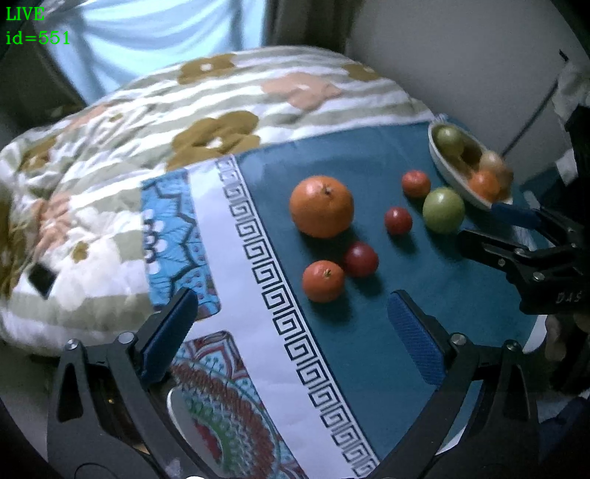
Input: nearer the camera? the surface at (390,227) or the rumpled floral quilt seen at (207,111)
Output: surface at (390,227)
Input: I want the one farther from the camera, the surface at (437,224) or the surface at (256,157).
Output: surface at (256,157)
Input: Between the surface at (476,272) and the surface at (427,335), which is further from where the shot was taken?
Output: surface at (476,272)
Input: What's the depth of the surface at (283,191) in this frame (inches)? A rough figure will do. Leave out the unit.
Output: 10
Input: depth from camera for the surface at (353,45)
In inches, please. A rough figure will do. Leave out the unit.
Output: 42
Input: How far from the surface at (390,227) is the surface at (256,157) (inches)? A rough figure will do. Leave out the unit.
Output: 7
